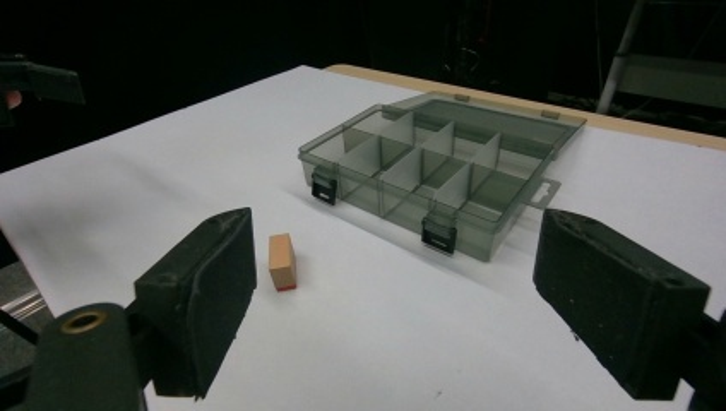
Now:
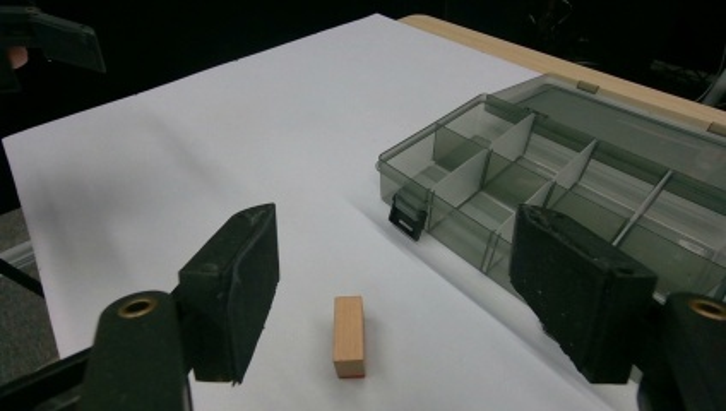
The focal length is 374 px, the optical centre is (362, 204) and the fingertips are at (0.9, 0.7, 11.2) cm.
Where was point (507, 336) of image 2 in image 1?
[402, 252]
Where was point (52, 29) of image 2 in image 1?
[43, 74]
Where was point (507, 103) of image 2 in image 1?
[399, 109]
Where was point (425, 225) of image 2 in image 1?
[338, 192]
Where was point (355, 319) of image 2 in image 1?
[285, 245]
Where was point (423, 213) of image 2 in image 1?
[334, 181]
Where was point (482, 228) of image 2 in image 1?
[371, 180]
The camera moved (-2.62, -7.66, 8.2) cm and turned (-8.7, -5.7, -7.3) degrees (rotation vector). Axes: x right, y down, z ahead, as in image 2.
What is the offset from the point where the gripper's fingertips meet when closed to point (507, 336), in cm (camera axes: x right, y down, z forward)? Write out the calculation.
In image 1: (402, 252)
Lens distortion: small
Corrected for the turn = (402, 252) rotated by (8.7, 5.7, 7.3) degrees = (437, 202)
Shift in y = 202 - 336 = -134 px
Pixels from centre = 202 - 204 = -2 px
Depth = (focal length * move down - pixels from centre * move ahead) / shift = (374 * (-7.66) - (-2) * 8.2) / (-134) = (-2864.84 - (-16.4)) / (-134) = -2848.44 / (-134) = 21.3 cm
Right of the camera = (x - centre x) * depth / focal length = (507 - 362) * 21.3 / 374 = 8.3 cm
Down from the camera = (y - centre y) * depth / focal length = (336 - 204) * 21.3 / 374 = 7.5 cm
From the fingertips = (right, down, depth) - fingertips = (8.3, 7.5, 21.3) - (0.9, 0.7, 11.2) = (7.4, 6.8, 10.1) cm
Between the fingers? no
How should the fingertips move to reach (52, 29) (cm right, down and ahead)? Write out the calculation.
In image 1: (43, 74)
Lens distortion: small
Corrected for the turn = (43, 74) rotated by (8.7, 5.7, 7.3) degrees = (104, -19)
Shift in x = 104 - 52 = 52 px
Pixels from centre = 104 - 362 = -258 px
Depth = (focal length * move right - pixels from centre * move ahead) / shift = (374 * (-2.62) - (-258) * 8.2) / 52 = (-979.88 - (-2115.6)) / 52 = 1135.72 / 52 = 21.8 cm
Right of the camera ~ -18.3 cm
Down from the camera ~ -10.4 cm
From the fingertips = (right, down, depth) - fingertips = (-18.3, -10.4, 21.8) - (0.9, 0.7, 11.2) = (-19.2, -11.1, 10.6) cm
Between the fingers? no
